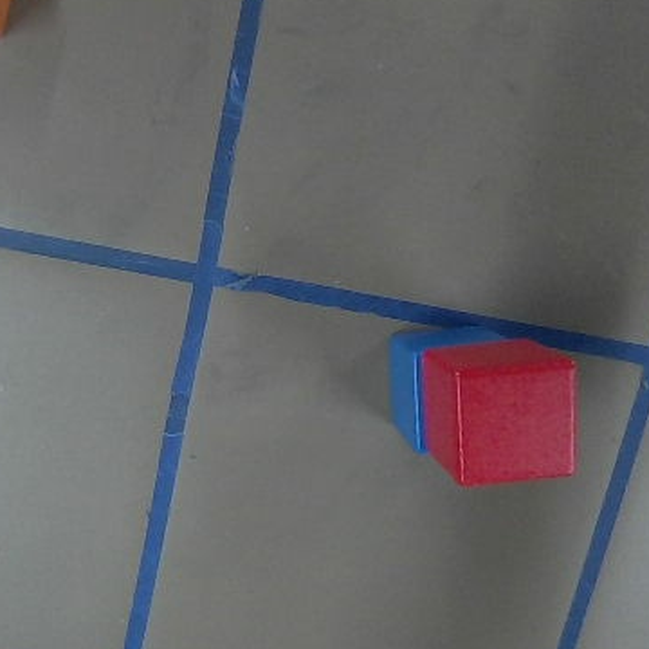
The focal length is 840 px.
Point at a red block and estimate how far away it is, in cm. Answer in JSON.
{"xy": [502, 395], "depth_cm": 33.8}
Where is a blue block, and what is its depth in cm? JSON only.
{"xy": [410, 345], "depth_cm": 40.2}
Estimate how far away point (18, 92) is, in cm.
39.9
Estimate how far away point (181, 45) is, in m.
0.396
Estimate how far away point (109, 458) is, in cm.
43.9
